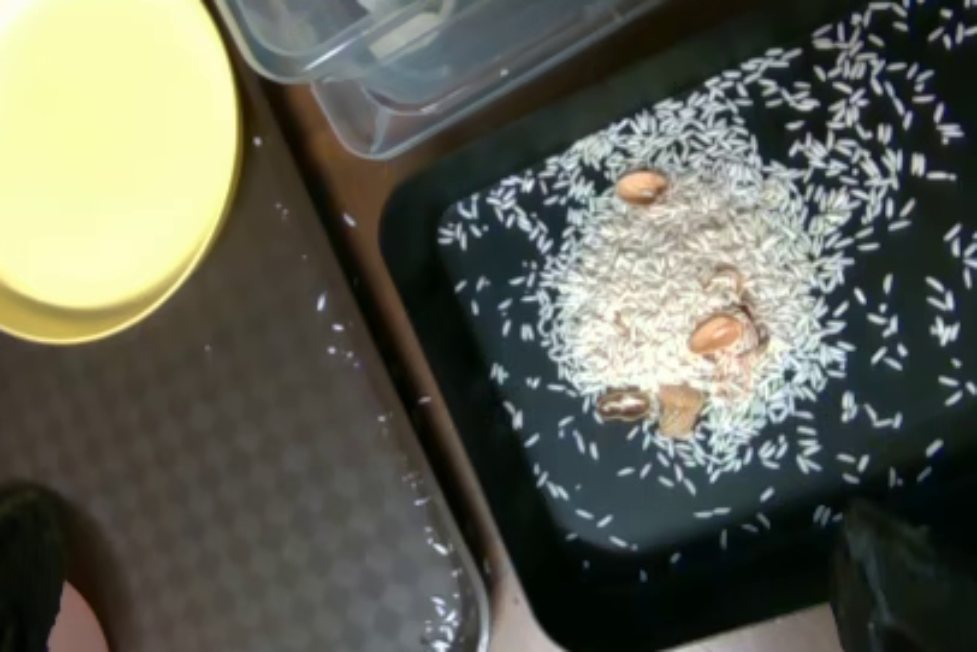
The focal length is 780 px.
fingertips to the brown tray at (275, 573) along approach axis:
18.7 centimeters.
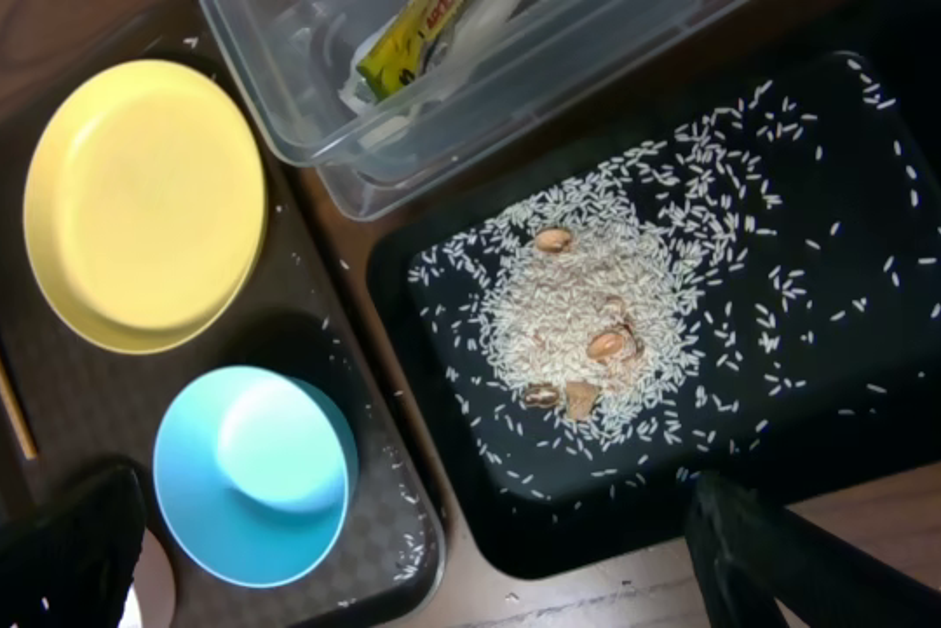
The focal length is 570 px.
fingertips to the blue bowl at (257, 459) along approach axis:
20.9 centimeters.
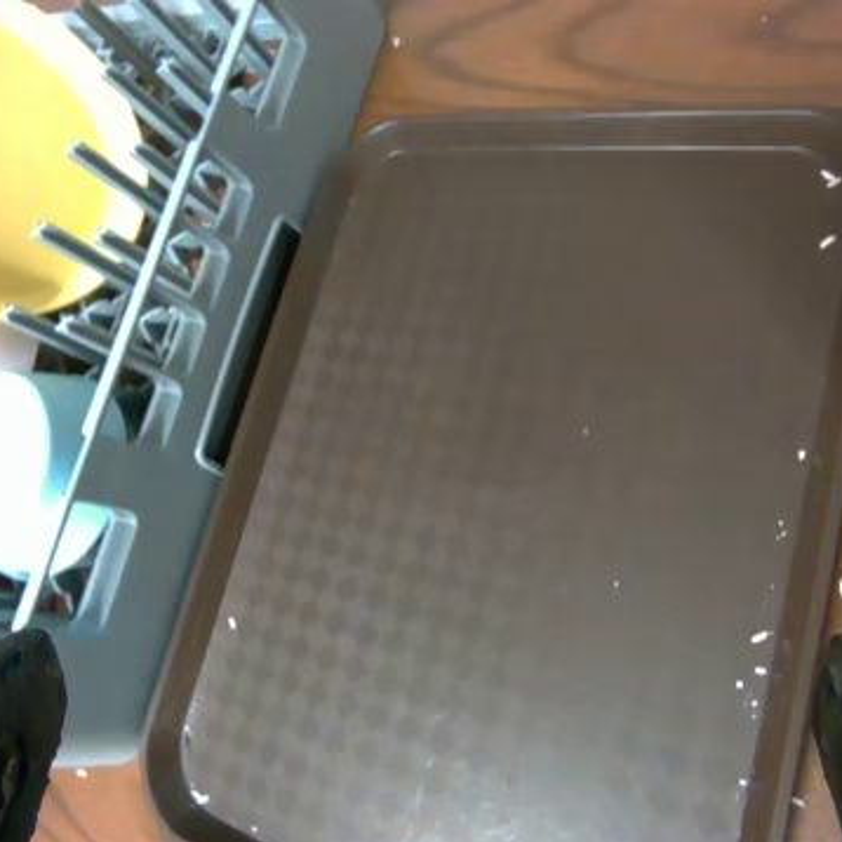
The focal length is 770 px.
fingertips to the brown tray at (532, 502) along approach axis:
24.0 centimeters.
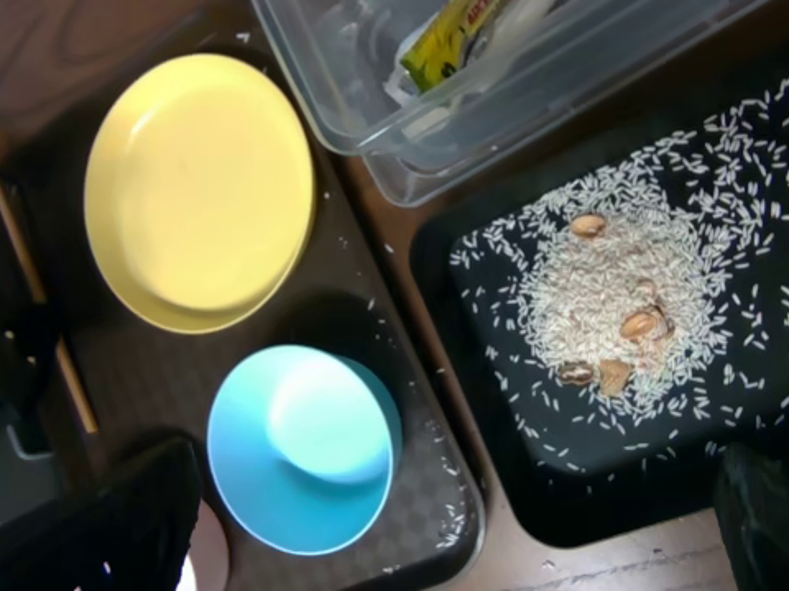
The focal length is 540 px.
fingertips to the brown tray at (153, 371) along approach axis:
25.4 centimeters.
